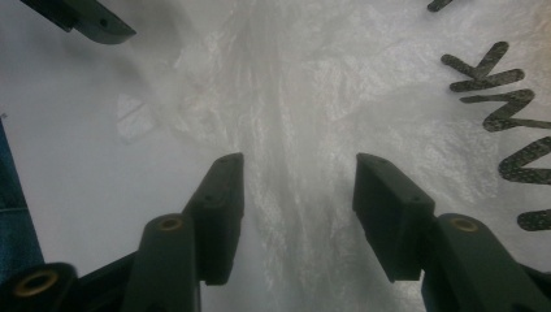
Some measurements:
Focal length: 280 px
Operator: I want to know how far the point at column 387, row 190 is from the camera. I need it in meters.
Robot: About 0.075 meters
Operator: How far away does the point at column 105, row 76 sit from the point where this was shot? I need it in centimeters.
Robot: About 15.0 centimeters
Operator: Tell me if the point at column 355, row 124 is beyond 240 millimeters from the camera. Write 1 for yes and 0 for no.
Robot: 0
